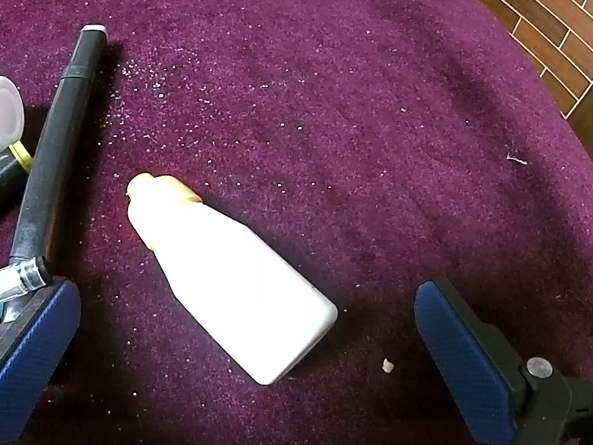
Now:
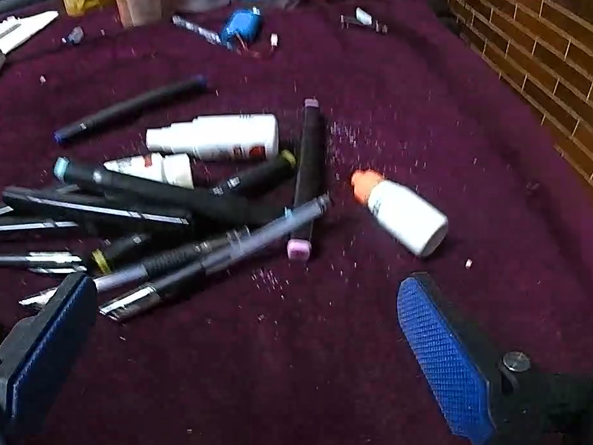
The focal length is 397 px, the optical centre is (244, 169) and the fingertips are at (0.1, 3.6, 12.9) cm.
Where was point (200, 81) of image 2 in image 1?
out of view
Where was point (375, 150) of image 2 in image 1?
[199, 104]
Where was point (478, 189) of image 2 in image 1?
[409, 175]
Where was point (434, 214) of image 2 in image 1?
[294, 279]
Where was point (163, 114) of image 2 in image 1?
out of view
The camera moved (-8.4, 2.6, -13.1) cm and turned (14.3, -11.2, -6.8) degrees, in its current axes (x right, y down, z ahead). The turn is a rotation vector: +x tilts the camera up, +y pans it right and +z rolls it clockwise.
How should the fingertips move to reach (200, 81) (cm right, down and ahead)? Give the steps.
In image 1: out of view, so can't triangulate
Estimated depth ≈ 35.4 cm
Right of the camera ≈ -4.0 cm
Down from the camera ≈ -8.0 cm
From the fingertips = (right, down, depth) - fingertips = (-4.0, -8.0, 35.4) - (0.1, 3.6, 12.9) = (-4.1, -11.6, 22.5) cm
Between the fingers? no
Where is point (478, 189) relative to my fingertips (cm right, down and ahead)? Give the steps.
In image 1: (409, 175)
Lens distortion: noticeable, but triangulation still works here
Without the rotation = (409, 175) rotated by (-14.3, 11.2, 6.8) degrees = (511, 312)
Shift in y = 312 - 189 = 123 px
Pixels from centre = 312 - 169 = 143 px
Depth = (focal length × move down - pixels from centre × move ahead) / shift = (397 × 2.6 - 143 × (-13.1)) / 123 = (1032.2 - (-1873.3)) / 123 = 2905.5 / 123 = 23.6 cm
Right of the camera ≈ 16.0 cm
Down from the camera ≈ 1.4 cm
From the fingertips = (right, down, depth) - fingertips = (16.0, 1.4, 23.6) - (0.1, 3.6, 12.9) = (15.9, -2.2, 10.7) cm
Between the fingers? no
